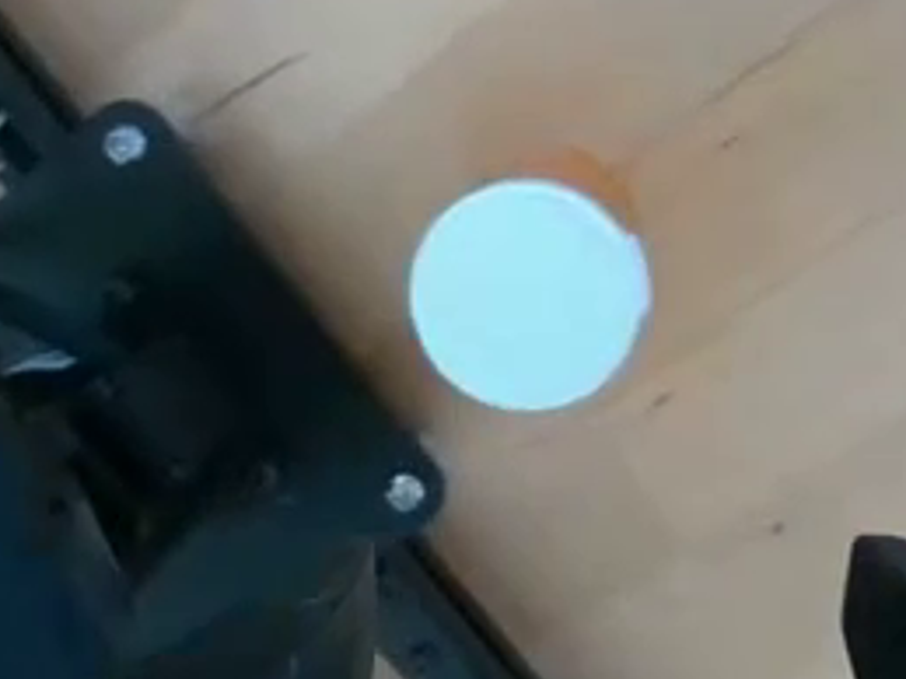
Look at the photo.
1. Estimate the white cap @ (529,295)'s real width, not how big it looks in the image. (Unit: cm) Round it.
approximately 5 cm
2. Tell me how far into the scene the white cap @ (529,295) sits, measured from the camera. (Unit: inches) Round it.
approximately 9 in
